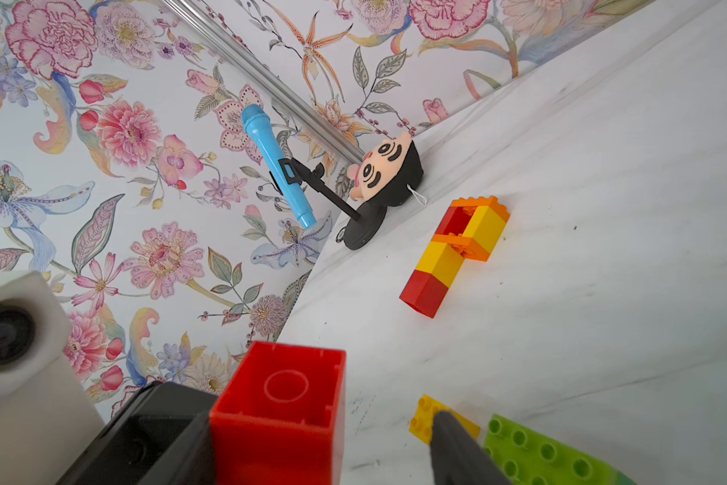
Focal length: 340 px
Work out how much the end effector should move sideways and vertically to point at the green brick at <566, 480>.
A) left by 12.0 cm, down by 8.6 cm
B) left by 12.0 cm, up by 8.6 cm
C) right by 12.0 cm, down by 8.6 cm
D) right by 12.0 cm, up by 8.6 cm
C) right by 12.0 cm, down by 8.6 cm
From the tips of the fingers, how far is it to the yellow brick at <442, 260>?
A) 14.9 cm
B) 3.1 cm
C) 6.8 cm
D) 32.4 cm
D) 32.4 cm
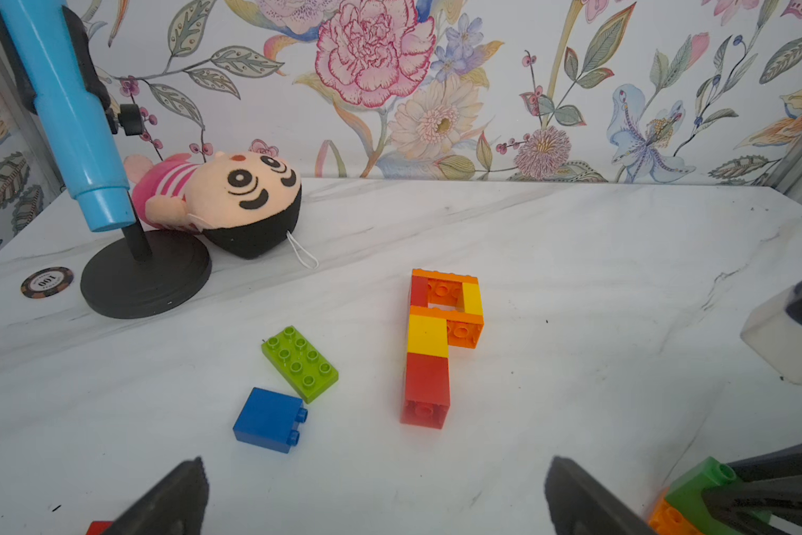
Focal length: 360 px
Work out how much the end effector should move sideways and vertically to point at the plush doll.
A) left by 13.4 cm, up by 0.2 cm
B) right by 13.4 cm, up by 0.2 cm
A) left by 13.4 cm, up by 0.2 cm
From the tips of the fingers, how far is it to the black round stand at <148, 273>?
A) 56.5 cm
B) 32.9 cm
B) 32.9 cm
